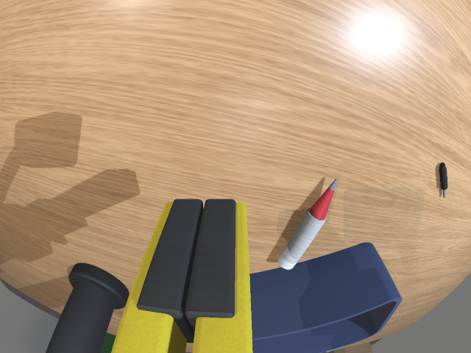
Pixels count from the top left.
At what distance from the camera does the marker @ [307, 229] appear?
Approx. 0.17 m

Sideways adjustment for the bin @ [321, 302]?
0.09 m right

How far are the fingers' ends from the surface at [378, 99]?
Approx. 0.14 m

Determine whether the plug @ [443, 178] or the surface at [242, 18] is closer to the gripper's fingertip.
The surface at [242, 18]

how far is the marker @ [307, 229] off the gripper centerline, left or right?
0.07 m right

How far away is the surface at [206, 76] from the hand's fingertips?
Approx. 0.09 m

